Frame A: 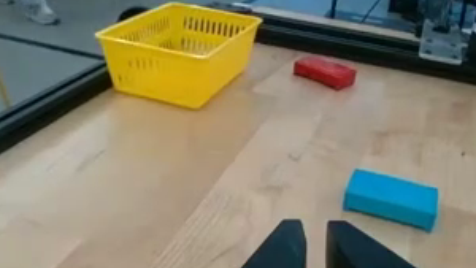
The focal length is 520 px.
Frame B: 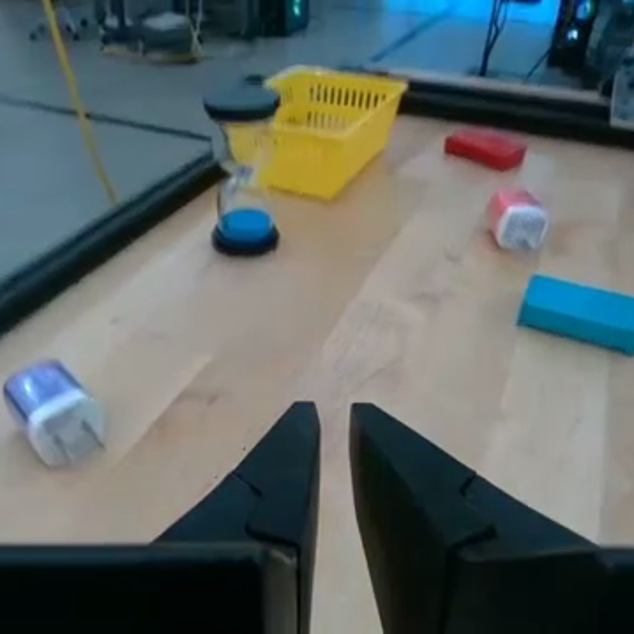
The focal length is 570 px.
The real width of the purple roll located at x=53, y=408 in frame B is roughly 29 mm.
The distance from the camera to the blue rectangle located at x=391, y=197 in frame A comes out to 349 mm.
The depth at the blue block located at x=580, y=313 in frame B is 304 mm.
